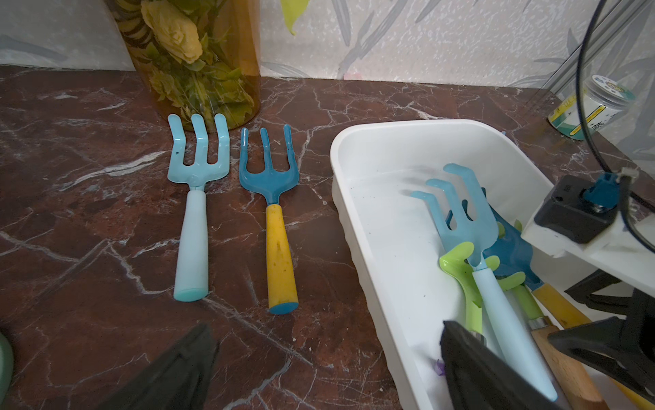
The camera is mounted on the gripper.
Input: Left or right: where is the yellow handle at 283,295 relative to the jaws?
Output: left
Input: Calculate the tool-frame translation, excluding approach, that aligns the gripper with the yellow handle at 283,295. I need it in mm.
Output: left 37 mm; down 65 mm
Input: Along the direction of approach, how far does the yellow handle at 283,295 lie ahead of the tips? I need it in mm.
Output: 79 mm
